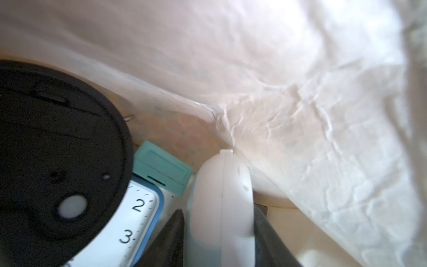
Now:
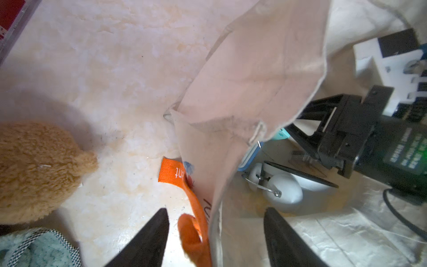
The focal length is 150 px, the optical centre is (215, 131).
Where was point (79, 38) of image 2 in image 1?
out of view
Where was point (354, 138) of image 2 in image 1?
moved
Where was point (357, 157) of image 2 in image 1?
moved
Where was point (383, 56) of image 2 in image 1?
moved
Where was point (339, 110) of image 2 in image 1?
moved
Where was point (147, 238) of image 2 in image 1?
on the gripper
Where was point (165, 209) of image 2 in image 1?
moved
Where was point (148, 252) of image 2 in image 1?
on the gripper
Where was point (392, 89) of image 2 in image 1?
moved
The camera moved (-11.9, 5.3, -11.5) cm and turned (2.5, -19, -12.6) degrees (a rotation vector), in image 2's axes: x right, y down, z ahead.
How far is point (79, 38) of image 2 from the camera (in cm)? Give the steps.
In image 1: out of view, so can't triangulate
Depth ≈ 27.1 cm
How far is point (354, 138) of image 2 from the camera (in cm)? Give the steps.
In image 1: it moved, so can't triangulate
Depth ≈ 12.7 cm
